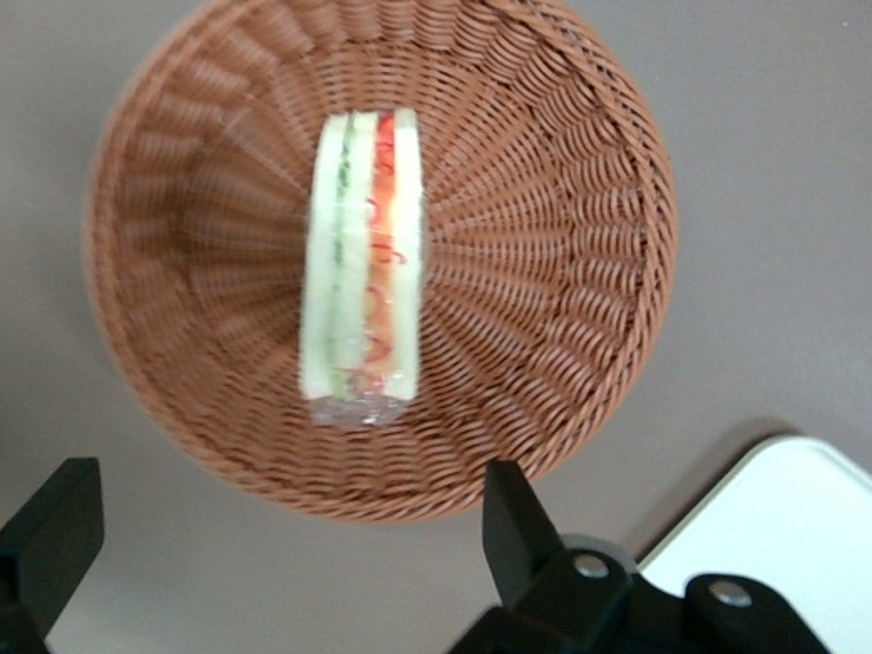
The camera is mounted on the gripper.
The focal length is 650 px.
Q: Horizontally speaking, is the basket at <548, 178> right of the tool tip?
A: yes
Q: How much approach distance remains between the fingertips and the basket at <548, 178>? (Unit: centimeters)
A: Close to 20.4 cm.
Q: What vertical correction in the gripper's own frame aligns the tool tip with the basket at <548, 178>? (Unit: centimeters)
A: Shift 6.5 cm up.
